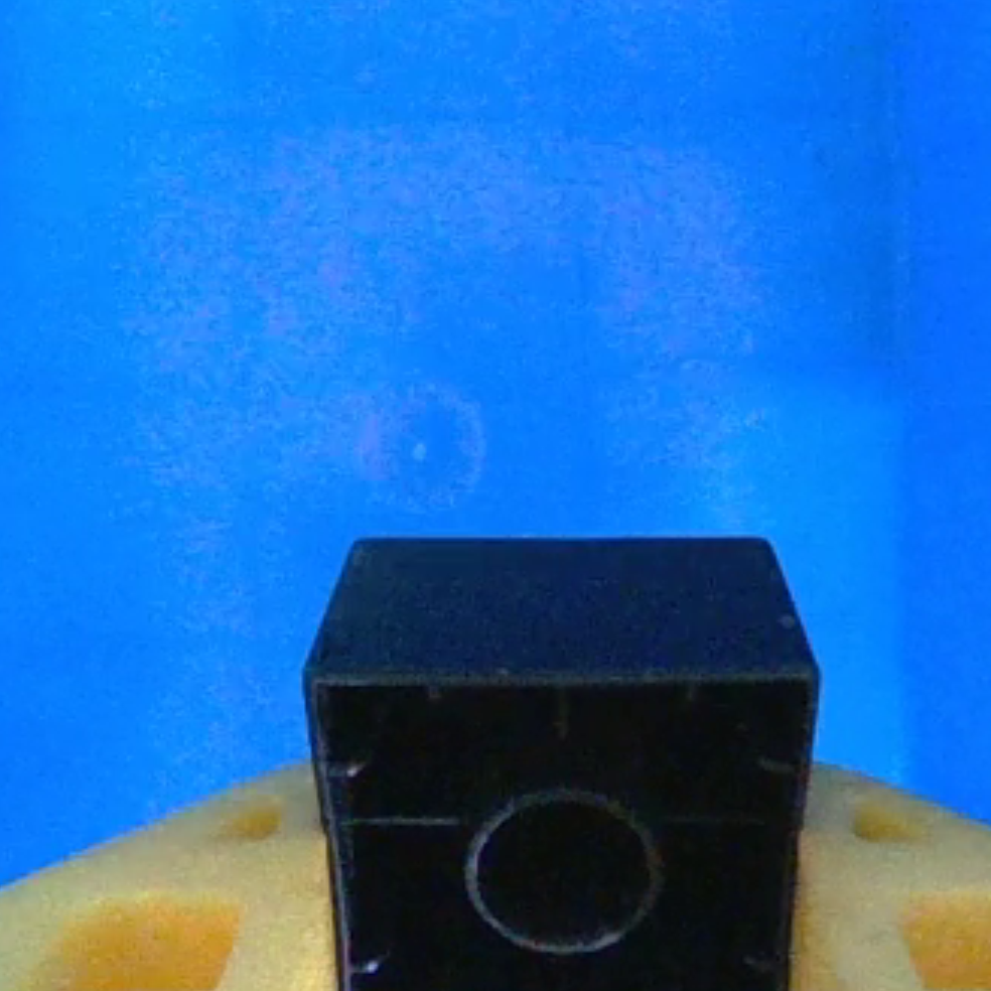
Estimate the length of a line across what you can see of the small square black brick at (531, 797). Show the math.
True span ≈ 3.1 cm
Edge pixels: (321, 797), (802, 797)
Apparent span = 802 − 321 = 481 px
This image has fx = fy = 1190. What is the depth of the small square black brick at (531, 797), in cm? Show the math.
Distance from the camera = focal length × true span ÷ apparent span = 1190 × 3.1 ÷ 481 = 7.7 cm
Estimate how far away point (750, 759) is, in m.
0.077
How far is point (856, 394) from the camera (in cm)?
15.6
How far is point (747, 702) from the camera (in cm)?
7.6
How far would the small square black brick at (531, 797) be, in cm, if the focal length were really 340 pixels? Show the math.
Distance from the camera = focal length × true span ÷ apparent span = 340 × 3.1 ÷ 481 = 2.2 cm
